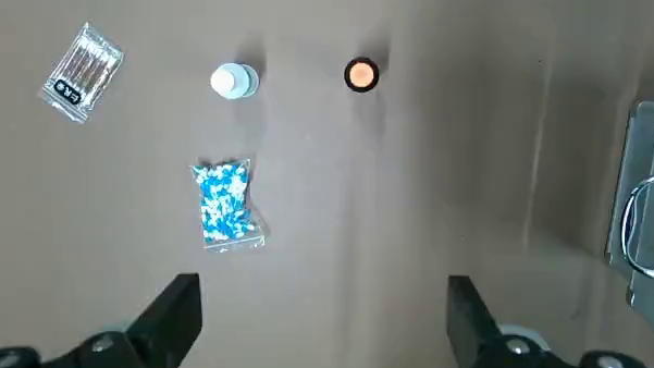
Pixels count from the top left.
[request] if the hand moves 7.7 inches straight ahead, does it still fall short of the orange cap at (360, 75)
[reply] yes
[request] in gripper-cam coordinates, is the orange cap at (360, 75) an up move or a down move?
[reply] up
[request] How far should the hand move laterally to line up with the orange cap at (360, 75) in inches?
[reply] right by 0.6
